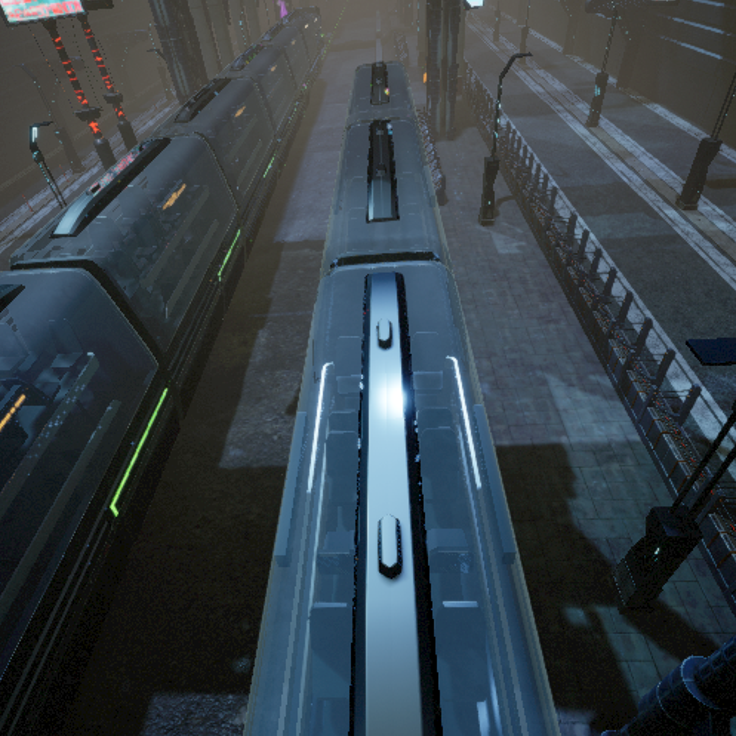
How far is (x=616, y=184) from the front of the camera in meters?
20.9

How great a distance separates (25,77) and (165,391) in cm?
3277

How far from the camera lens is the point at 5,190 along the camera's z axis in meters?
27.3

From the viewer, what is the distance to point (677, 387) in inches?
469

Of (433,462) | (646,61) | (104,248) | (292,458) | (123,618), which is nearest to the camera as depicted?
(292,458)

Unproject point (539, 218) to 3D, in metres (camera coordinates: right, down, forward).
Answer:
(6.24, -5.45, 17.52)

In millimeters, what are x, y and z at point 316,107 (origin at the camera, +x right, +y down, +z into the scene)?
(-4340, -21601, 39417)

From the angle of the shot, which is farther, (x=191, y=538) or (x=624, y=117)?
(x=624, y=117)

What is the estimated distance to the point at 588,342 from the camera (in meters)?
13.4

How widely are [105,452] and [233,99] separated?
18754 mm

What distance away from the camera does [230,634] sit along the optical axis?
9.35m

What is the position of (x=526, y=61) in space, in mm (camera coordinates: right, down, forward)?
(13167, -25565, 40194)

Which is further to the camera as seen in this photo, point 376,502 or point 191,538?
point 191,538

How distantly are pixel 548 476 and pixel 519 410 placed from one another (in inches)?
76.0

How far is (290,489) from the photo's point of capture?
5171mm

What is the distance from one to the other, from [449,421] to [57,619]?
22.5ft

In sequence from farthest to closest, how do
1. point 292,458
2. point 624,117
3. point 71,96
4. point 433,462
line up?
point 71,96, point 624,117, point 433,462, point 292,458

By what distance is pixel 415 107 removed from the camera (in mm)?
32737

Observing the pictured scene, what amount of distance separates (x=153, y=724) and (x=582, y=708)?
7278 mm

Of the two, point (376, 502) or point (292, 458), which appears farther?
point (292, 458)

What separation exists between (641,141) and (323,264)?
58.2 ft

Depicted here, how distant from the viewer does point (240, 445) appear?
13.0 m

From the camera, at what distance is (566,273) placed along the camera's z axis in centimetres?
1504
